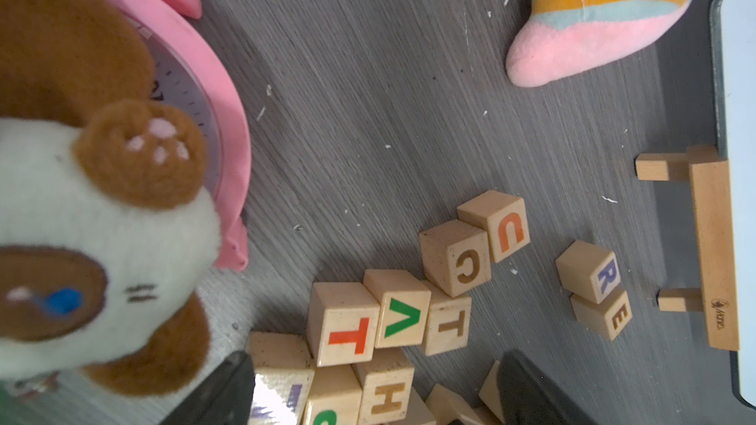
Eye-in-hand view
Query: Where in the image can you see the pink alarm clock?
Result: 206,70
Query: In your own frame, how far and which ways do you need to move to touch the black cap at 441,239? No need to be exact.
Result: black cap not visible
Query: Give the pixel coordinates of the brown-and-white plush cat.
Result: 61,215
